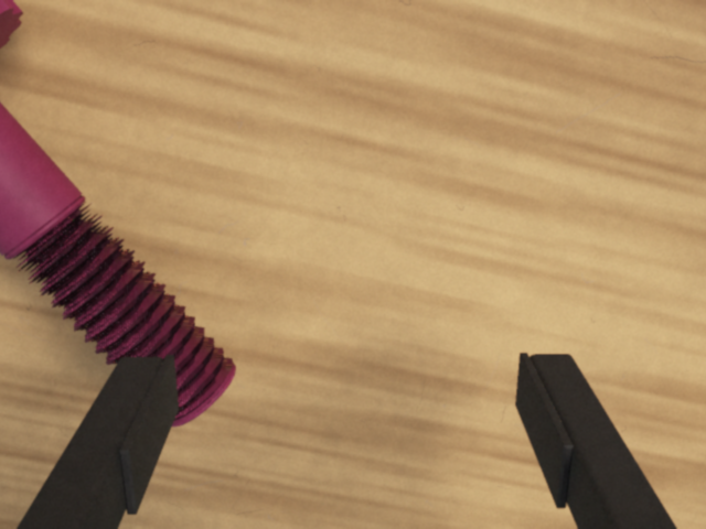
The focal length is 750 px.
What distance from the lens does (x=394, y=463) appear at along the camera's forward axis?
0.200m

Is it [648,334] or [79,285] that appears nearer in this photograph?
[79,285]

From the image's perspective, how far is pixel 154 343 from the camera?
15.1 centimetres

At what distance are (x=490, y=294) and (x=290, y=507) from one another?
81 mm

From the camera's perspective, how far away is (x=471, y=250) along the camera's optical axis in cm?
17.8

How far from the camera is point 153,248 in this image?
178 millimetres

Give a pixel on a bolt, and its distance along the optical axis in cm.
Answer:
(38, 200), 14.1 cm

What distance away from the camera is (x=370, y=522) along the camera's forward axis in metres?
0.208

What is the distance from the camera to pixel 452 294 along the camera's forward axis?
18.2 cm

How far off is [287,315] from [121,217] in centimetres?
4.5

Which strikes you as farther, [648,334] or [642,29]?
[648,334]

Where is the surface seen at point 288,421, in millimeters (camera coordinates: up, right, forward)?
(-41, -17, 195)

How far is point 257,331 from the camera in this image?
0.610 ft

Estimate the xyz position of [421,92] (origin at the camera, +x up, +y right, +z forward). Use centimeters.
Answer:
(3.8, 1.5, 16.5)

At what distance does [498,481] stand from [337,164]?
9.8 cm

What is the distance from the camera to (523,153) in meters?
0.170
